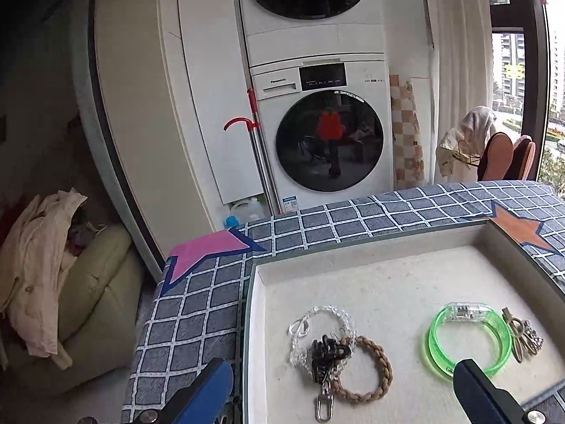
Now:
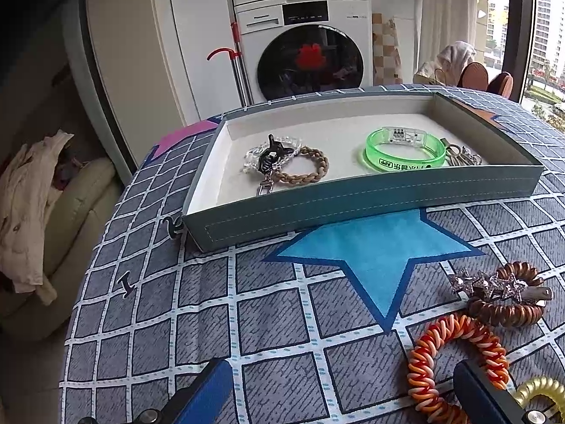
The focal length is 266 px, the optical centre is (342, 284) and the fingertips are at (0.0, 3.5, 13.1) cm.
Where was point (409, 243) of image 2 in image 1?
out of view
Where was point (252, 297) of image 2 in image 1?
out of view
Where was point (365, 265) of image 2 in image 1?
out of view
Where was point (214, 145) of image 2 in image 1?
[250, 315]
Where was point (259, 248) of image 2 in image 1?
out of view
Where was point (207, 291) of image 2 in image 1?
out of view
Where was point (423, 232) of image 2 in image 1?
out of view
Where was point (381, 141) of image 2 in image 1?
[443, 321]
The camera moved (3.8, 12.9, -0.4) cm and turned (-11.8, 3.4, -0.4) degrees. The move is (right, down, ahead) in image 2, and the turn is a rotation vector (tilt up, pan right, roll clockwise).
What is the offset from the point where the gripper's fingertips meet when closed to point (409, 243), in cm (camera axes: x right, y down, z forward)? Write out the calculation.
Same point in image 1: out of view, so can't triangulate
Depth ≈ 16.6 cm
Right of the camera ≈ 4.4 cm
Down from the camera ≈ -2.6 cm
From the fingertips = (right, down, depth) - fingertips = (4.4, -2.6, 16.6) - (0.0, 3.5, 13.1) = (4.4, -6.1, 3.5) cm
Between the fingers? no
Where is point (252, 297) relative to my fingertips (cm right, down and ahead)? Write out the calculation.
Same point in image 1: out of view, so can't triangulate
Depth ≈ 15.0 cm
Right of the camera ≈ -5.3 cm
Down from the camera ≈ 0.8 cm
From the fingertips = (right, down, depth) - fingertips = (-5.3, 0.8, 15.0) - (0.0, 3.5, 13.1) = (-5.3, -2.7, 1.9) cm
Between the fingers? no
